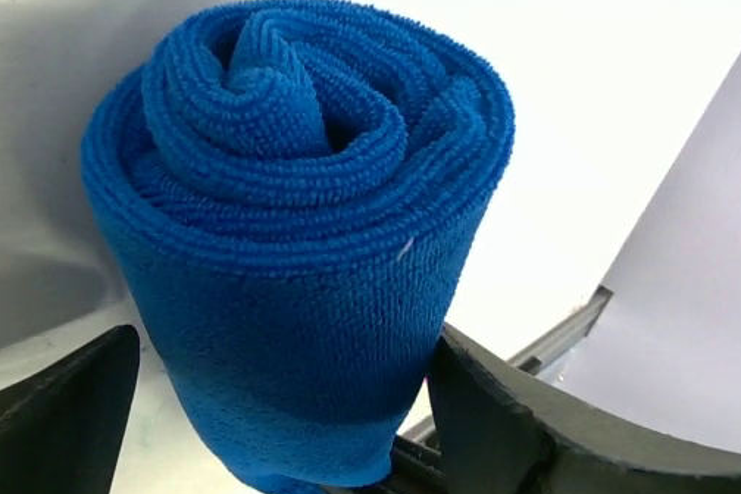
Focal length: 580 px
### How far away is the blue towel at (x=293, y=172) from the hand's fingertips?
About 7.2 centimetres.

